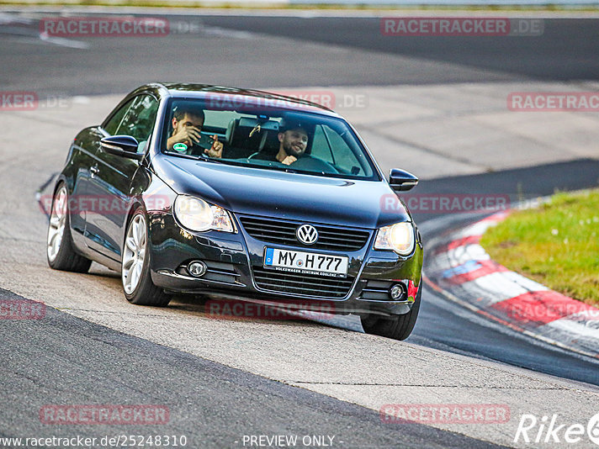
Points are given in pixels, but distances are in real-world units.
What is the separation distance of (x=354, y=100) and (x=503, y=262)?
20455mm

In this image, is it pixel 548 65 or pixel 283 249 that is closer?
pixel 283 249

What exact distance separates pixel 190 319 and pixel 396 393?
9.74 feet

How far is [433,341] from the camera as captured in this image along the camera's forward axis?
16.5 m

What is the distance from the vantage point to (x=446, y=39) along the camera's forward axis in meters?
63.1

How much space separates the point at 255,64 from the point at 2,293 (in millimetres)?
33931

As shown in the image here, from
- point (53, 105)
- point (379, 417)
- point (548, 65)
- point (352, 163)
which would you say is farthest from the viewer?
point (548, 65)

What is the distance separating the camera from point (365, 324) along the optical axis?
640 inches

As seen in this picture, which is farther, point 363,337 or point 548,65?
point 548,65

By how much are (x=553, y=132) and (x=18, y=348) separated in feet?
99.4

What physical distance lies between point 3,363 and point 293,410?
5.32 ft

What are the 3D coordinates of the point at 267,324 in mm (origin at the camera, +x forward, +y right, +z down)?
(14819, -217, 686)

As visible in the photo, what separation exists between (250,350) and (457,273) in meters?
9.84

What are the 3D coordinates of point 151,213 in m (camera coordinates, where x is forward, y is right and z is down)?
(14.60, -1.01, -0.08)

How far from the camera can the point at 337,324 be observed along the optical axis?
16.9 meters

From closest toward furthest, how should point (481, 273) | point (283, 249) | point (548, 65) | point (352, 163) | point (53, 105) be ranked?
point (283, 249) → point (352, 163) → point (481, 273) → point (53, 105) → point (548, 65)

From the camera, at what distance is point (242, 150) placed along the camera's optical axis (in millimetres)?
16123

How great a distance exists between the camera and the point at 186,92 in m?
17.2

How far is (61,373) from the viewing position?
430 inches

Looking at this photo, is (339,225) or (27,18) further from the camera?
(27,18)

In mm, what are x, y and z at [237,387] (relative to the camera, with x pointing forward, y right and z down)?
(11077, -318, 837)

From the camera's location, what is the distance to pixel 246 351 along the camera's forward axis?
1264 cm

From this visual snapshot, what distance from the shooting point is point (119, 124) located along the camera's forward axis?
59.3ft
